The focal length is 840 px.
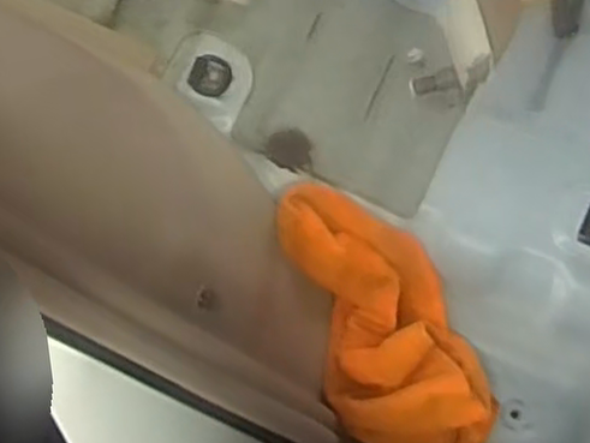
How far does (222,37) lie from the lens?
2.828 feet

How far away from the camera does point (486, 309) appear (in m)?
0.830

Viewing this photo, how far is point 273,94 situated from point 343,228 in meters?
0.154

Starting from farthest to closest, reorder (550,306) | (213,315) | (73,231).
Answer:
(550,306)
(213,315)
(73,231)

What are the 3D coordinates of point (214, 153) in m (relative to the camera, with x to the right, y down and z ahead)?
(-0.076, -0.065, 0.790)

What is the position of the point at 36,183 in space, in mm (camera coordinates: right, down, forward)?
(-194, -29, 628)

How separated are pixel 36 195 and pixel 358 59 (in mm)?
368

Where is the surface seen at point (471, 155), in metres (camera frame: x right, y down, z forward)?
(0.178, -0.067, 0.849)

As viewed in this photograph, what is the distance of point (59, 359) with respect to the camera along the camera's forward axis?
1.922ft

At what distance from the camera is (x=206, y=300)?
72.3 centimetres

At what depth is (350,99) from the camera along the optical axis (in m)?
0.837

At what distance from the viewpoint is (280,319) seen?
79.3cm

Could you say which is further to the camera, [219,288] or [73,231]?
[219,288]

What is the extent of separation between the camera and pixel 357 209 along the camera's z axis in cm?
82.3

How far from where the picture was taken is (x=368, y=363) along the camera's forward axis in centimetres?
79.0

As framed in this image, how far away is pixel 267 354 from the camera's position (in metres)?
0.774

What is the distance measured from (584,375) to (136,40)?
0.566m

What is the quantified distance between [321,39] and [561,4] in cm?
25.3

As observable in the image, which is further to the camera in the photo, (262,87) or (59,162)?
(262,87)

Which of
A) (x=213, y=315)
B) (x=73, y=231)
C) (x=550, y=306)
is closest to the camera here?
(x=73, y=231)

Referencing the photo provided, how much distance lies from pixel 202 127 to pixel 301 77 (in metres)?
0.120

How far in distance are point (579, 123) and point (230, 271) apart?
0.387 m
